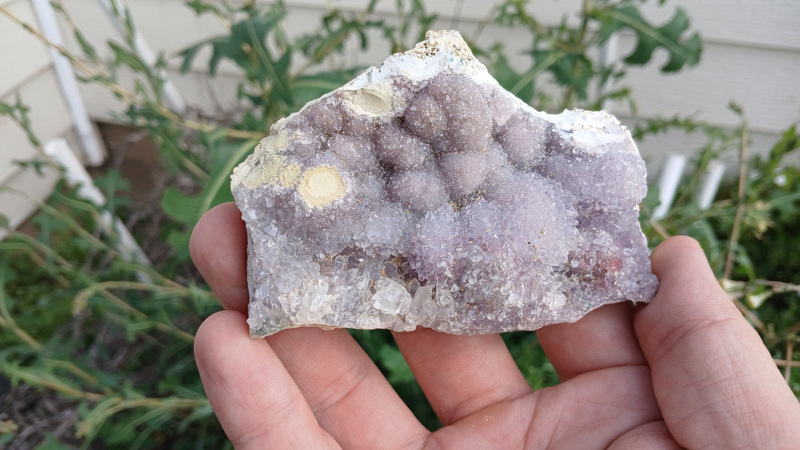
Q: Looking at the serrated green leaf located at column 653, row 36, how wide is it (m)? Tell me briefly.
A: Looks like 0.058 metres.
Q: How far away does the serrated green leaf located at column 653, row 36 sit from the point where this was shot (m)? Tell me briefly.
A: 0.586 metres.
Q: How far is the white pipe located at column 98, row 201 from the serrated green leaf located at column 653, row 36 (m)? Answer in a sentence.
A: My estimate is 0.550 metres.
